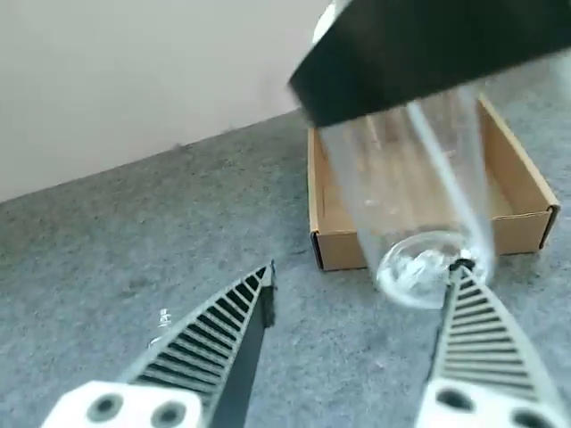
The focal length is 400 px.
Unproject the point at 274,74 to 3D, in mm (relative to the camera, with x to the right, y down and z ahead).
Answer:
(-13, -156, 450)

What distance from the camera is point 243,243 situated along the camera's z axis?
1.088ft

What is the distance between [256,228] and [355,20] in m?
0.284

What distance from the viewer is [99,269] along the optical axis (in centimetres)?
34.4

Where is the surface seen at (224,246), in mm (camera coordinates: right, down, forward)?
(-51, 27, 334)

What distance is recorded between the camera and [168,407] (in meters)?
0.074

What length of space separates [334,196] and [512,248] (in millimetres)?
140

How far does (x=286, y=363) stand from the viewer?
0.249 metres

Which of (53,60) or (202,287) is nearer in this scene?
(202,287)

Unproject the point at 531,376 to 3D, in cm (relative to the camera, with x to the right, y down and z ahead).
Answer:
(4.8, 3.2, 7.9)

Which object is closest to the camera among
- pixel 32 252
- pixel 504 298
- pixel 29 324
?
pixel 504 298

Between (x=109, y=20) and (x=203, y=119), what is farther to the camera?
(x=203, y=119)

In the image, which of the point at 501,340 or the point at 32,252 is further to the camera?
the point at 32,252

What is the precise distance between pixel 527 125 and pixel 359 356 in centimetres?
27.1

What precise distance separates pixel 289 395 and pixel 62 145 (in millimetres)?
372

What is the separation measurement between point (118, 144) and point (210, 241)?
19.9cm

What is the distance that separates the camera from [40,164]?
1.481 feet

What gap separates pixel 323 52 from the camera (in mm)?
72

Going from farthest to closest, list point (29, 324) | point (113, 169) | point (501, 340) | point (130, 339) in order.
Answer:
point (113, 169) > point (29, 324) > point (130, 339) > point (501, 340)

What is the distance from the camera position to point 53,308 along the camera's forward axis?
0.323 metres

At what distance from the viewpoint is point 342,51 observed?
6.8 centimetres

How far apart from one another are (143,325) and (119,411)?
0.774 ft

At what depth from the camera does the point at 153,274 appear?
1.074 ft
